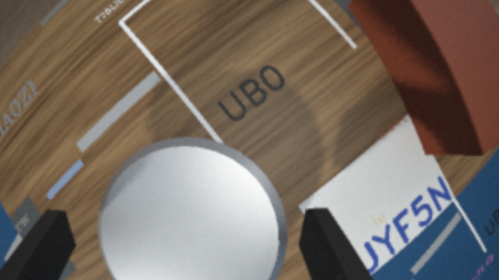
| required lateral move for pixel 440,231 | right |
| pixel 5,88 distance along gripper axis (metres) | 0.088 |
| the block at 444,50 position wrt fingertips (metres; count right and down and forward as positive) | 0.104, -0.078, 0.005 |
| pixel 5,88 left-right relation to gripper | left |
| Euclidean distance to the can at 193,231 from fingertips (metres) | 0.006 |
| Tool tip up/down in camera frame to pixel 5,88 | up |
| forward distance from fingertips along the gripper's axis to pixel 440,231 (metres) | 0.013 |
